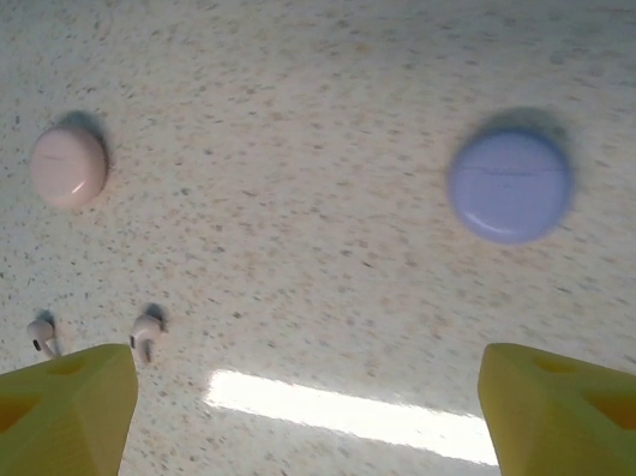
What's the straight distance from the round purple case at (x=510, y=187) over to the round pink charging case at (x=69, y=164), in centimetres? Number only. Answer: 23.2
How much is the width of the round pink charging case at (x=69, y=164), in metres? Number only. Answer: 0.048
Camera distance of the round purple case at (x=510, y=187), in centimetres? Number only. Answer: 19.0
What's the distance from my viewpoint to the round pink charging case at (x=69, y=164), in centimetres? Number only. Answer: 26.8
